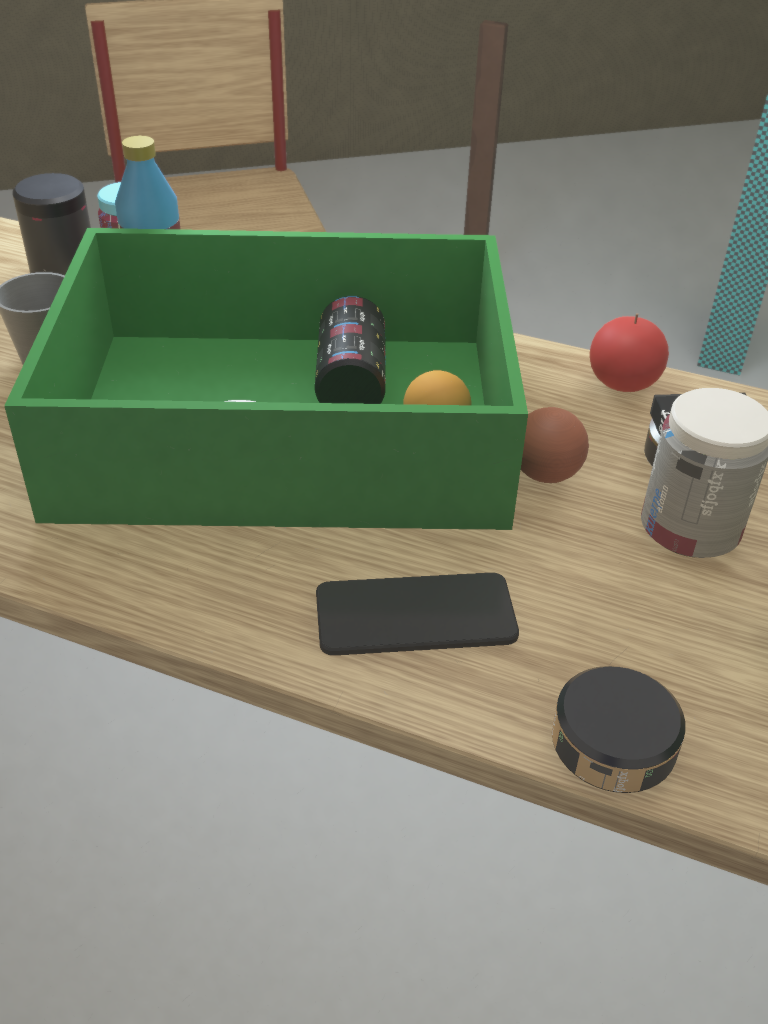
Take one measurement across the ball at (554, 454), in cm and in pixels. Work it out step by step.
Physical size ~ 6.3 cm
Edge pixels: (551, 482), (561, 409)
Apparent size = sqrt((561 - 551)**2 + (482 - 409)**2) = 74 px
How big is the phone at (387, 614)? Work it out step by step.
Physical size ~ 14.9 cm
Edge pixels: (318, 619), (512, 607)
Apparent size = sqrt((512 - 318)**2 + (619 - 607)**2) = 194 px
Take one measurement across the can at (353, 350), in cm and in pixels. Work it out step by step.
Physical size ~ 6.3 cm
Edge pixels: (317, 350), (384, 350)
Apparent size = 384 - 317 = 67 px
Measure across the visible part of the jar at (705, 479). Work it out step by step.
Physical size ~ 13.7 cm
Edge pixels: (687, 556), (728, 390)
Apparent size = sqrt((728 - 687)**2 + (556 - 390)**2) = 171 px
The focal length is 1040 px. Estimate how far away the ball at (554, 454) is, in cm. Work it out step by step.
Distance = focal length * physical size / apparent size = 1040 * 6.3 / 74 = 88.5 cm
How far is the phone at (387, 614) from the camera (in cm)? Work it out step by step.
Distance = focal length * physical size / apparent size = 1040 * 14.9 / 194 = 79.9 cm
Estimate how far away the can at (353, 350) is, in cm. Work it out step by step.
Distance = focal length * physical size / apparent size = 1040 * 6.3 / 67 = 97.8 cm
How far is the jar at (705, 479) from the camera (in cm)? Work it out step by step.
Distance = focal length * physical size / apparent size = 1040 * 13.7 / 171 = 83.3 cm
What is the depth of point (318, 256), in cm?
102.7
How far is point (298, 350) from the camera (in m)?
1.074
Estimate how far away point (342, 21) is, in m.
3.416
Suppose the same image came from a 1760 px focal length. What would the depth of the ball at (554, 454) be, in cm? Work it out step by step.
Distance = focal length * physical size / apparent size = 1760 * 6.3 / 74 = 149.8 cm
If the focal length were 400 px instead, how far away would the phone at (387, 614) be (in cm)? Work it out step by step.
Distance = focal length * physical size / apparent size = 400 * 14.9 / 194 = 30.7 cm
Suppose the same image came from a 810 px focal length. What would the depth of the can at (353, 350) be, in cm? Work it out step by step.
Distance = focal length * physical size / apparent size = 810 * 6.3 / 67 = 76.2 cm
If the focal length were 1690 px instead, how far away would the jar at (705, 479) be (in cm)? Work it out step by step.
Distance = focal length * physical size / apparent size = 1690 * 13.7 / 171 = 135.4 cm
